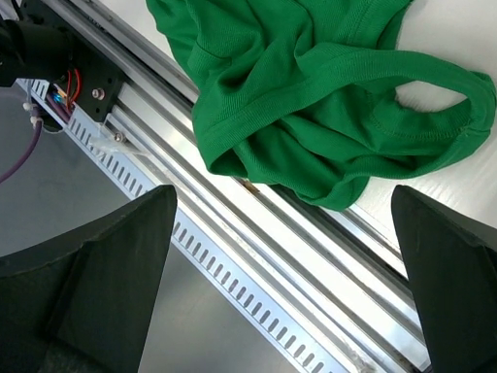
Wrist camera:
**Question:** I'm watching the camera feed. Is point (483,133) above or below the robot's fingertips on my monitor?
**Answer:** Above.

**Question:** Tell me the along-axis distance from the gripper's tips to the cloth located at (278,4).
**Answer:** Approximately 21.9 centimeters.

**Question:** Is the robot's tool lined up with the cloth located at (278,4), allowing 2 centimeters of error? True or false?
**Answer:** False.

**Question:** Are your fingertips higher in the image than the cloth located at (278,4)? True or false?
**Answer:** False.

